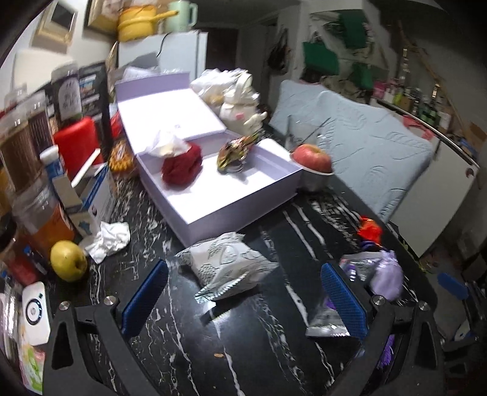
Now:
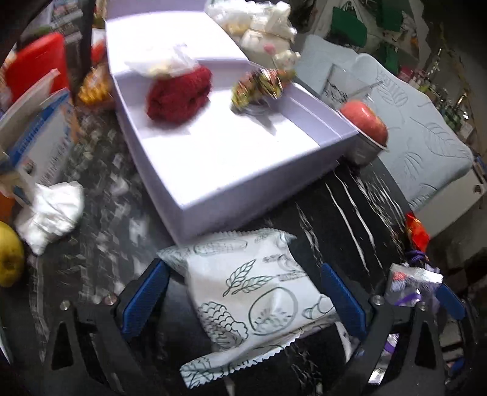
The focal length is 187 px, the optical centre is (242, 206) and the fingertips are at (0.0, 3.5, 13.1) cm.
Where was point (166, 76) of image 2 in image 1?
[171, 156]
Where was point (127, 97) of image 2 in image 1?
[149, 169]
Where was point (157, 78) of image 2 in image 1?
[166, 157]
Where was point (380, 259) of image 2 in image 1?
[330, 252]
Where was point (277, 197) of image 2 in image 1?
[246, 224]
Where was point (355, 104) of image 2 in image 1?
[300, 148]
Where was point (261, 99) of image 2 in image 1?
[236, 160]
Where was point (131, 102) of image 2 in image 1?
[152, 172]
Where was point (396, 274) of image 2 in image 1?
[344, 261]
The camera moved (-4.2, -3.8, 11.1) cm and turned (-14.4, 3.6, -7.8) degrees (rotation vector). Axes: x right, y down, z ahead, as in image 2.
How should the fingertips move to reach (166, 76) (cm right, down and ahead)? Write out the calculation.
Match in image 1: (171, 156)
Lens distortion: too large to triangulate
Estimated depth ≈ 14.7 cm
Right of the camera ≈ -7.9 cm
Down from the camera ≈ -13.4 cm
Offset = (right, down, depth) - fingertips = (-7.9, -13.4, 14.7) - (0.0, 3.5, 13.1) = (-7.9, -16.9, 1.6) cm
Is that point where the fingertips would close? no
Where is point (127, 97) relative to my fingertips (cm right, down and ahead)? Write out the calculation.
Match in image 1: (149, 169)
Lens distortion: too large to triangulate
Estimated depth ≈ 18.2 cm
Right of the camera ≈ -15.2 cm
Down from the camera ≈ -14.3 cm
Offset = (right, down, depth) - fingertips = (-15.2, -14.3, 18.2) - (0.0, 3.5, 13.1) = (-15.2, -17.8, 5.1) cm
Is that point where the fingertips would close? no
